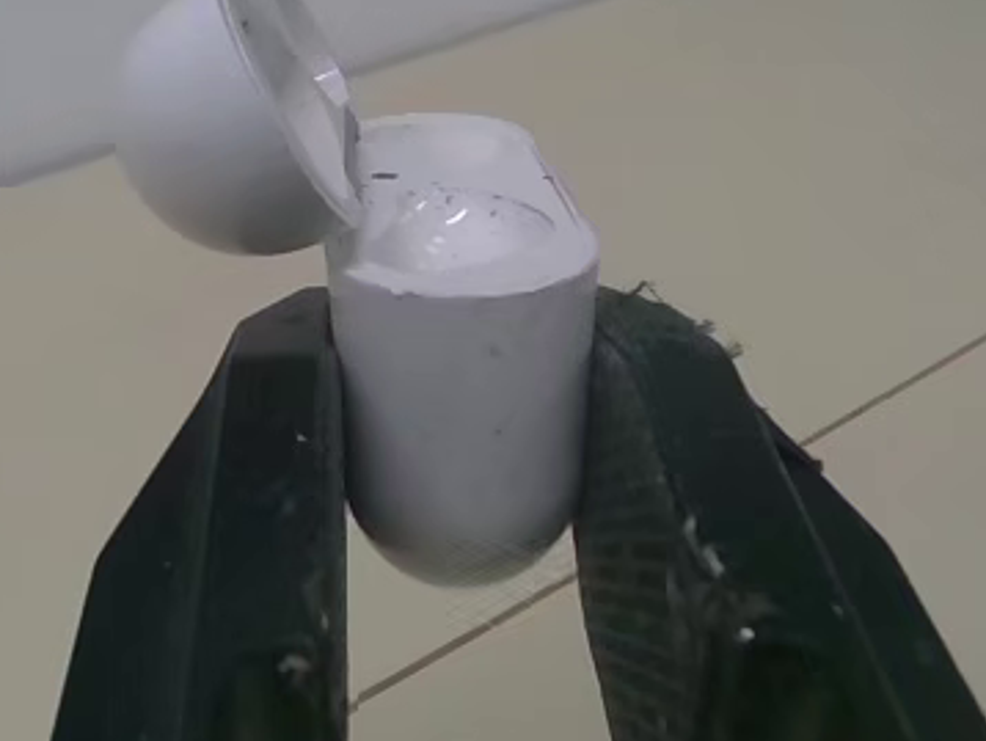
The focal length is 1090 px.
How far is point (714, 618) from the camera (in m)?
0.061
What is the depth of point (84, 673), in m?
0.060
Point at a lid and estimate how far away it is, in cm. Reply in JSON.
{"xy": [238, 128], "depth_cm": 7.2}
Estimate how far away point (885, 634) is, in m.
0.061
